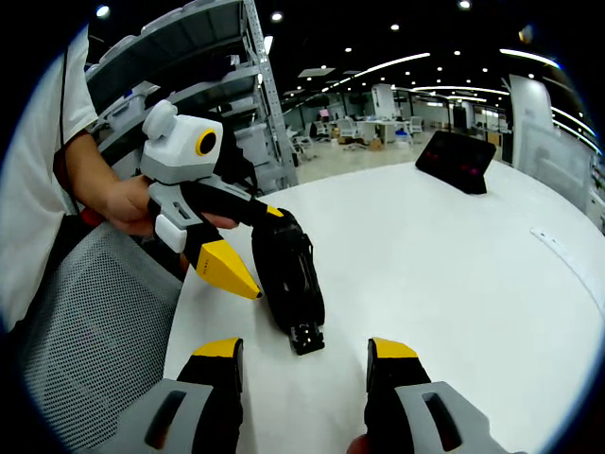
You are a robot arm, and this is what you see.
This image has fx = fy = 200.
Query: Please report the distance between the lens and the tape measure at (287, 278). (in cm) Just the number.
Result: 14.5
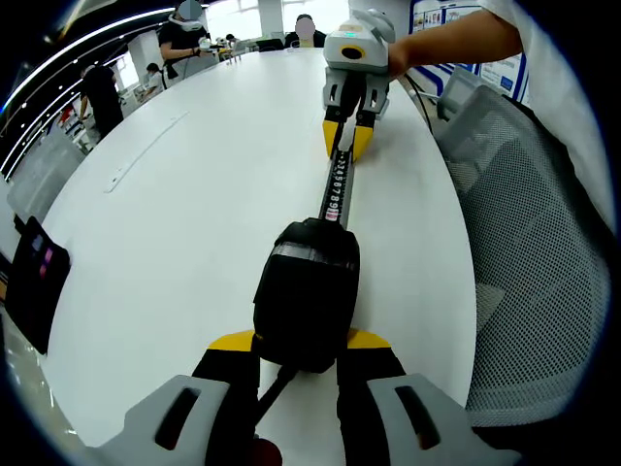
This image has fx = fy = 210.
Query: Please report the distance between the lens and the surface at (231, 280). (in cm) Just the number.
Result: 17.7
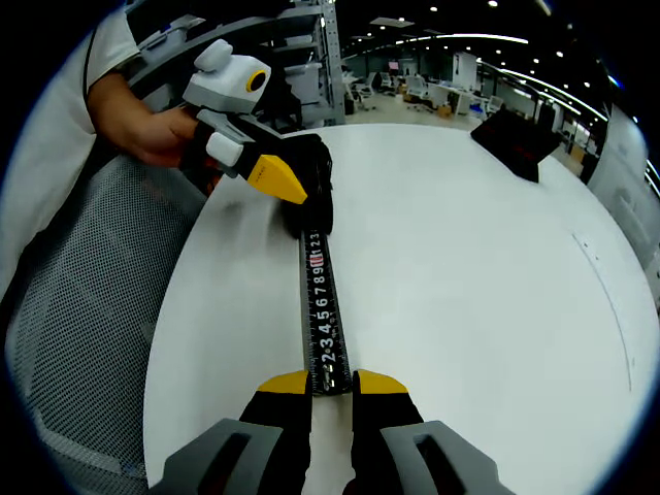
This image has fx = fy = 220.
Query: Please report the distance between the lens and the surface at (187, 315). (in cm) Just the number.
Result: 16.3
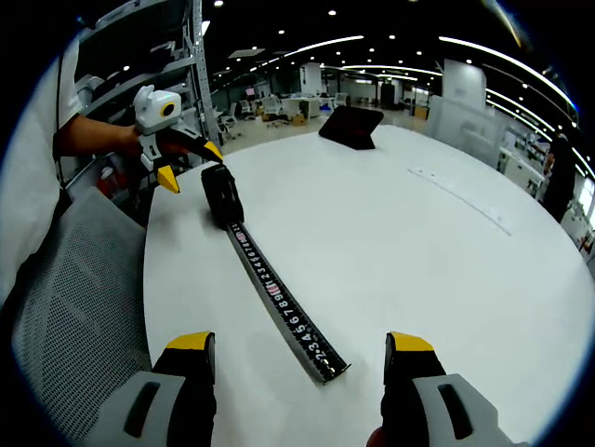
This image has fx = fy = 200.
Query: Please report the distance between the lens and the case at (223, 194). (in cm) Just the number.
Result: 25.3
